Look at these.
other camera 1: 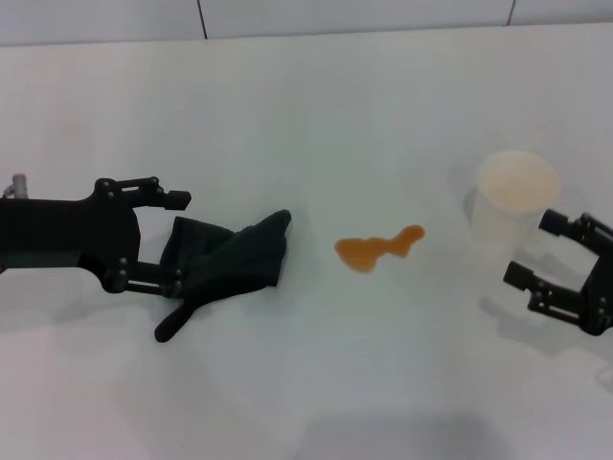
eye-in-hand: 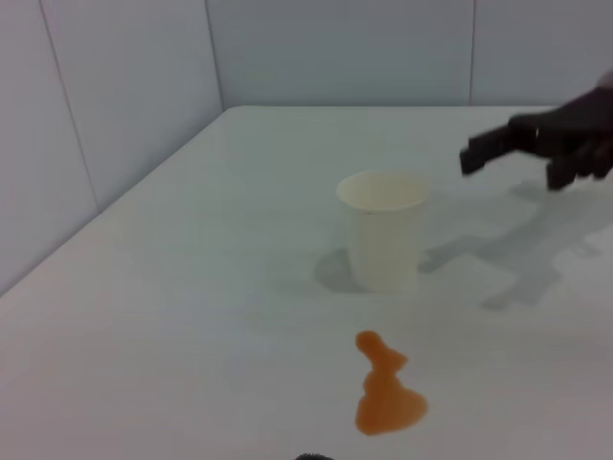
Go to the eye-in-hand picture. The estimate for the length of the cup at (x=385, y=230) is 9.9 cm.
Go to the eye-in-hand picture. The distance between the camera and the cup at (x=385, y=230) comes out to 43.3 cm.
